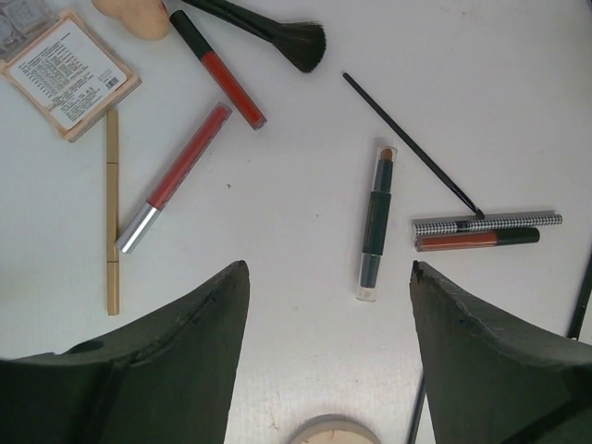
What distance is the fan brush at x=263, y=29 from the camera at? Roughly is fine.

12in

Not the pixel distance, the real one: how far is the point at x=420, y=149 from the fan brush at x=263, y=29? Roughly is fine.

6in

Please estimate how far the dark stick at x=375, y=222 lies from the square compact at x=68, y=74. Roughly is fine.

10in

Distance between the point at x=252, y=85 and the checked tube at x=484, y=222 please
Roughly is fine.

8in

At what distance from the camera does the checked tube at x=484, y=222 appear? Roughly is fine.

12in

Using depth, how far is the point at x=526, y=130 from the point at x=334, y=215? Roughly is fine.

7in

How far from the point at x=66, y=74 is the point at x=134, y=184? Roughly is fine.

4in

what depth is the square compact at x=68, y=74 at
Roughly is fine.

12in

